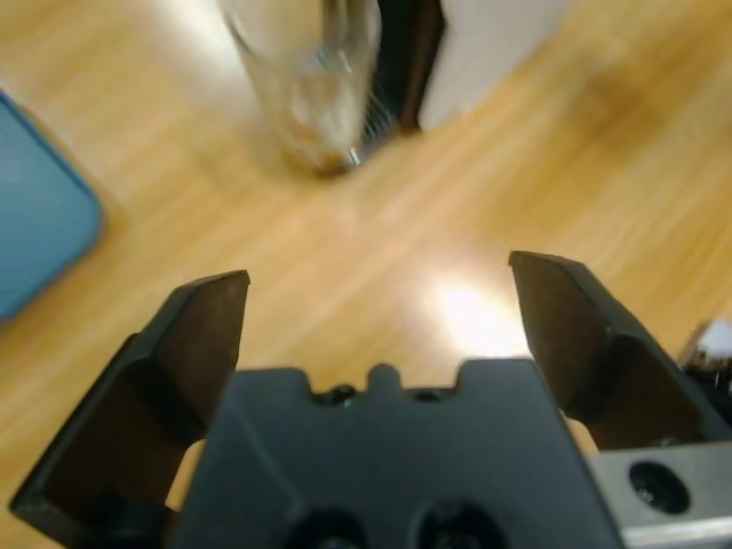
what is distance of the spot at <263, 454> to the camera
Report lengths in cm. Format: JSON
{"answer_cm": 4.6}
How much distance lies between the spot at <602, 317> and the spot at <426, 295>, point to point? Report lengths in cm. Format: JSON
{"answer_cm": 18.6}
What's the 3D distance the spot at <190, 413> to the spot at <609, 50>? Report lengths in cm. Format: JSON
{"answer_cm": 44.7}
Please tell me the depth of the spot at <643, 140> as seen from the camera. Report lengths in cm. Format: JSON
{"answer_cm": 30.8}
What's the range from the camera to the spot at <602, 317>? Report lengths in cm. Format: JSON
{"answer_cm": 7.5}
